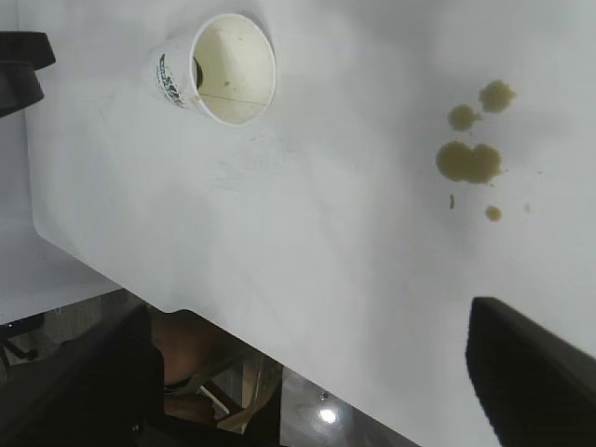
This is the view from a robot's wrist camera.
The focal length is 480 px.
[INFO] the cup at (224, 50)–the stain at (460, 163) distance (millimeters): 228
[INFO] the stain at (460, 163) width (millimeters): 21
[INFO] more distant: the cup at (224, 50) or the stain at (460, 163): cup
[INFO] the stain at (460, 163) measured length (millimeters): 41
